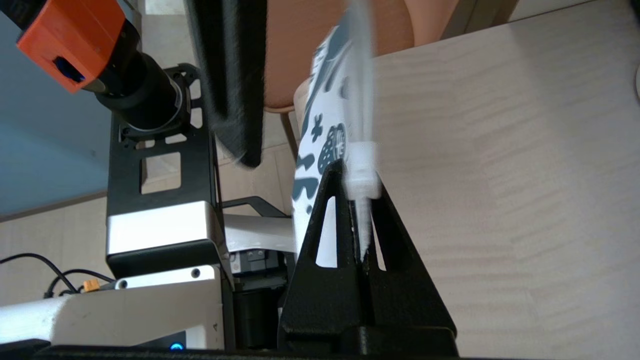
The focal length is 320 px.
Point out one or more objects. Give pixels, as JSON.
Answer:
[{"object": "white slider", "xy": [360, 172]}, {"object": "bag", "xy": [324, 125]}]

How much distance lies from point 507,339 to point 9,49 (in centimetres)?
94.7

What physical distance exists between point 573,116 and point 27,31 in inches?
18.24

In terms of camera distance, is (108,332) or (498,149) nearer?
(108,332)

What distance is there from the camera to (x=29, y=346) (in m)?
0.167

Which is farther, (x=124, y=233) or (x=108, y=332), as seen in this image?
(x=124, y=233)

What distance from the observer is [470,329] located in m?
0.211

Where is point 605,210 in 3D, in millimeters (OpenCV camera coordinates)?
(196, 21, 222)

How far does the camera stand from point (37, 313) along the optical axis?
182 millimetres

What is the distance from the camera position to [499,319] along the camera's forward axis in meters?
0.210

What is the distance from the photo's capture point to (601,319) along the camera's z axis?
20.2cm

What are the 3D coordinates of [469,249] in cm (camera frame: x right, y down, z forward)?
(10.4, 4.9, 22.7)

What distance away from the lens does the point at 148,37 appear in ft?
4.831

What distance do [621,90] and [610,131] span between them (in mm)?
36

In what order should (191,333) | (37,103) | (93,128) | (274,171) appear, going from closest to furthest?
(191,333)
(37,103)
(93,128)
(274,171)

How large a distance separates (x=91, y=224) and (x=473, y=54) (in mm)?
1355

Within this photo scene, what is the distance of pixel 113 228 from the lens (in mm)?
428

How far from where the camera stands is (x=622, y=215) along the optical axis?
219 mm
